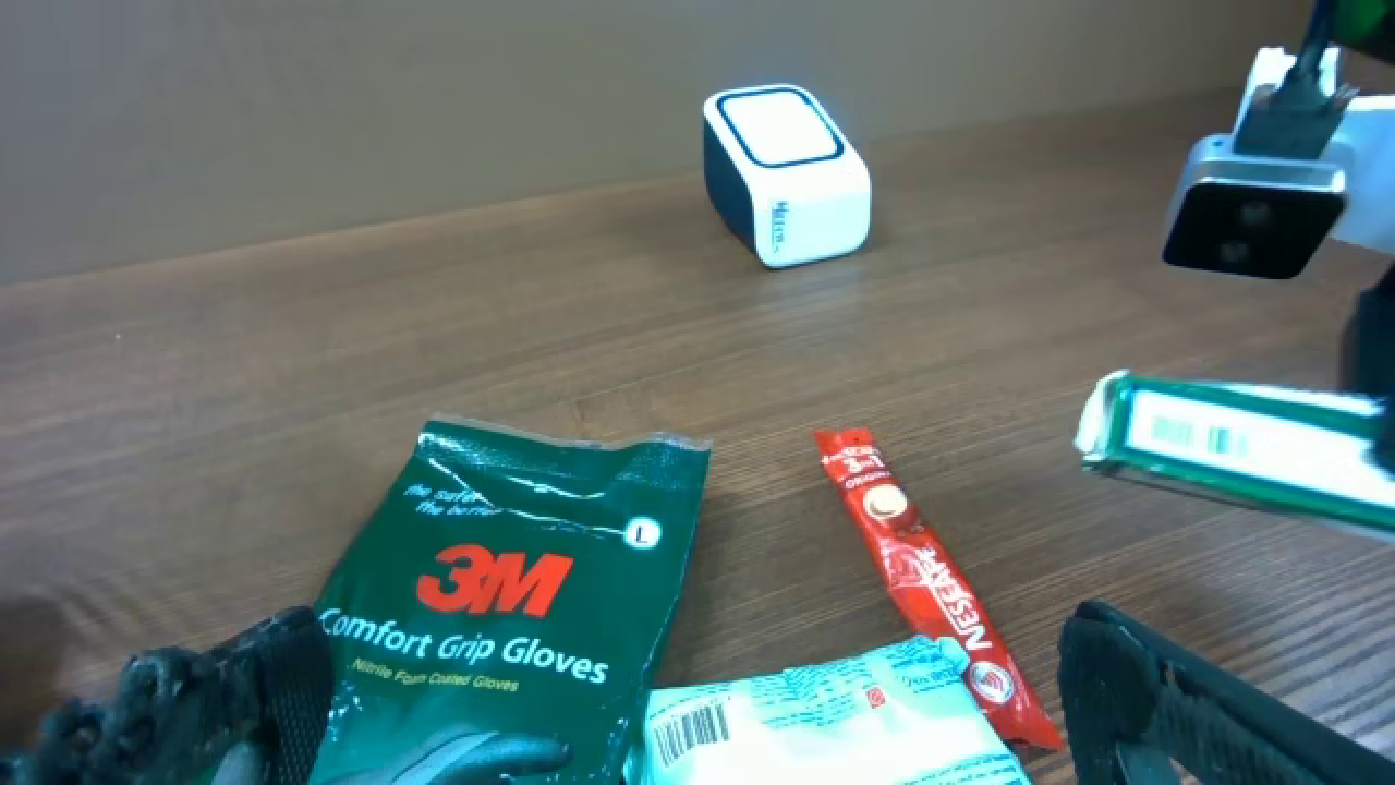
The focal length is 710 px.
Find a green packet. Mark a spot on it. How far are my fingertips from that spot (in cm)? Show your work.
Where the fingertips would meet: at (693, 644), depth ≈ 9.5 cm
Green packet: at (1260, 445), depth ≈ 17.1 cm
Forward = object depth − fingertip depth = 17.1 − 9.5 = 7.6 cm
Right of the fingertips ≈ 13.8 cm
Down from the fingertips ≈ -2.1 cm
Total distance = √(forward² + right² + down²) = √(7.6² + 13.8² + (-2.1)²) = 15.9 cm
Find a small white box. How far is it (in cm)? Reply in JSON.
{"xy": [781, 162], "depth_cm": 46.7}
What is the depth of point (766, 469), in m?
0.336
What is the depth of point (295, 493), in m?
0.329
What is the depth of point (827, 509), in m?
0.315
